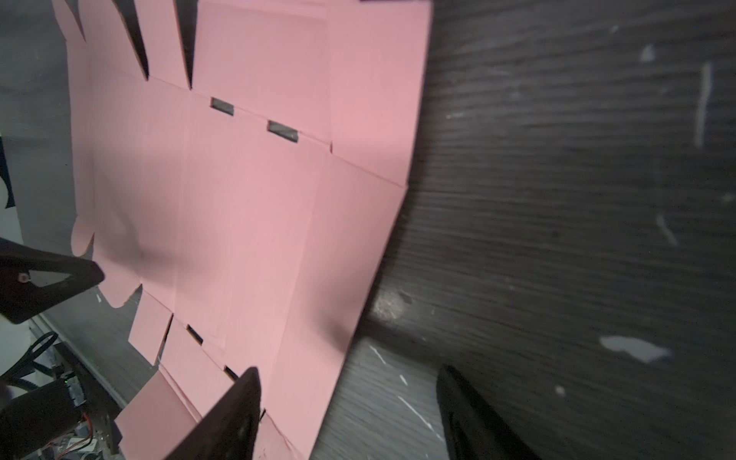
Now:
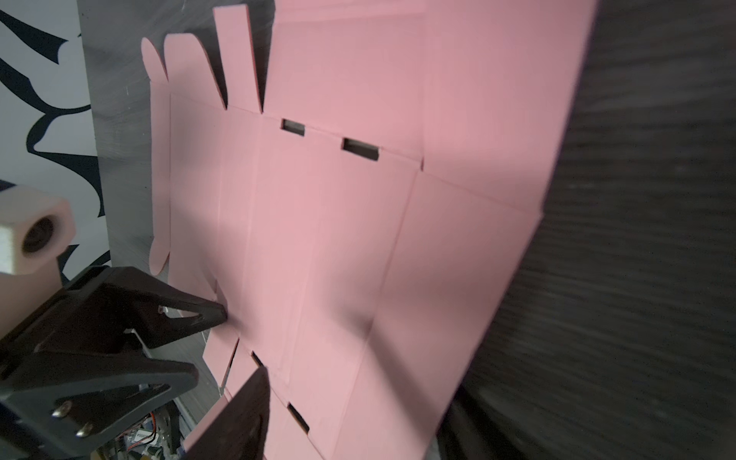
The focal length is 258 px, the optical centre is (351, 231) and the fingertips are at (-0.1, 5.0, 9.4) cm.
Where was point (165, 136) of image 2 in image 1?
[86, 103]
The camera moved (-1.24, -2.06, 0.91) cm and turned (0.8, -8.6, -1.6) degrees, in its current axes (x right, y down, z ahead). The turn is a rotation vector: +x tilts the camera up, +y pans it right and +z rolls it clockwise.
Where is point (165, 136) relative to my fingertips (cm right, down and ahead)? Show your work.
Match in image 1: (86, 103)
Lens distortion: small
With the camera's turn undone = (86, 103) rotated by (-0.8, 8.6, 1.6) degrees = (160, 117)
Parallax in y = 117 - 136 = -19 px
Pixels from centre = 117 - 231 = -114 px
Depth = (focal length * move down - pixels from centre * move ahead) / parallax = (258 * (-2.06) - (-114) * 0.91) / (-19) = (-531.48 - (-103.74)) / (-19) = -427.74 / (-19) = 22.5 cm
Right of the camera ~ -16.2 cm
Down from the camera ~ -7.8 cm
From the fingertips = (right, down, depth) - fingertips = (-16.2, -7.8, 22.5) - (-0.1, 5.0, 9.4) = (-16.1, -12.8, 13.1) cm
Is that point where the fingertips would close? no
